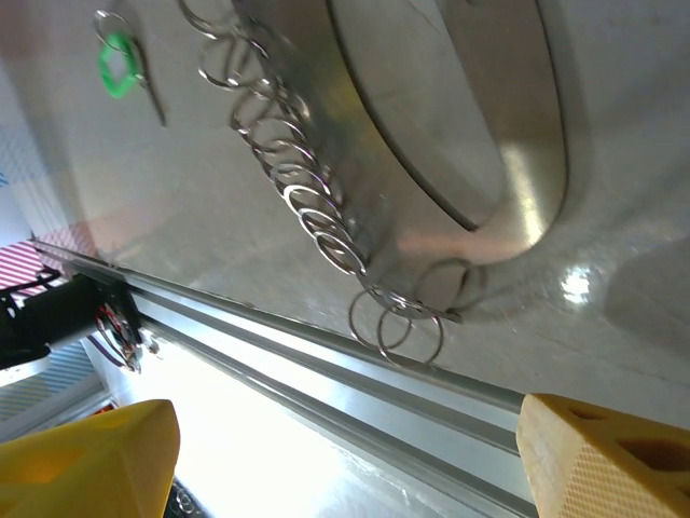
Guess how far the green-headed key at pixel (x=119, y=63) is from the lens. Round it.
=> About 21 cm
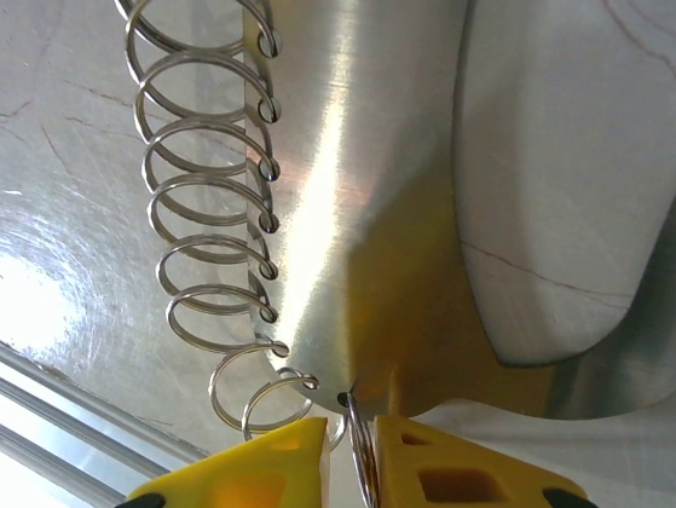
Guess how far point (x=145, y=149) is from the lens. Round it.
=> About 9 cm
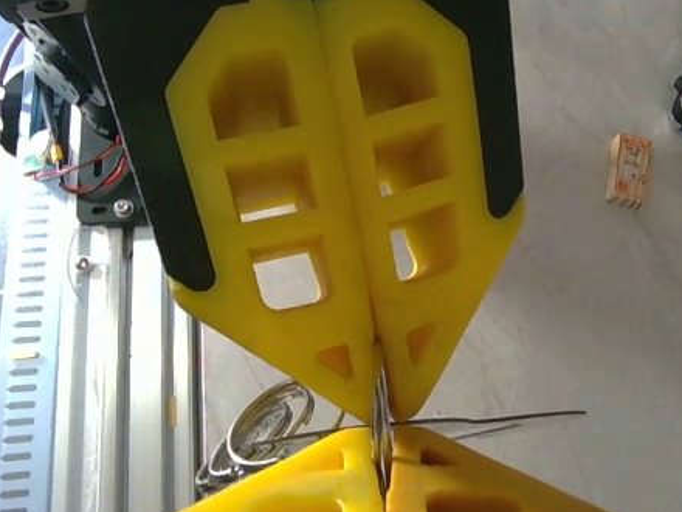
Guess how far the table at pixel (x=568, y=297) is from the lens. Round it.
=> About 47 cm
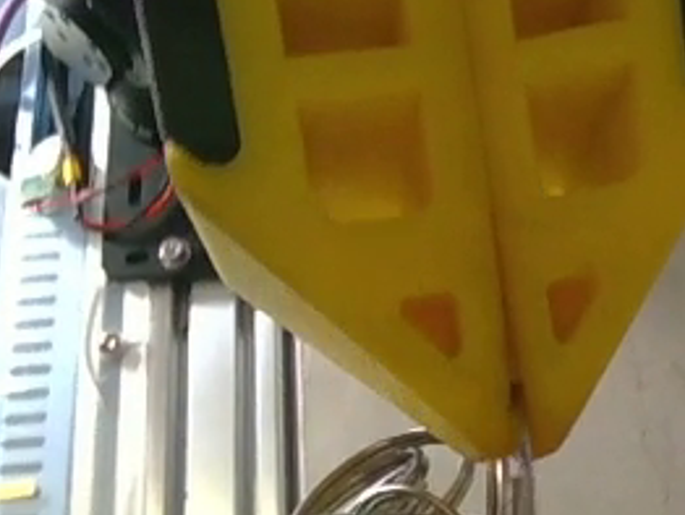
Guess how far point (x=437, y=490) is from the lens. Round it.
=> About 44 cm
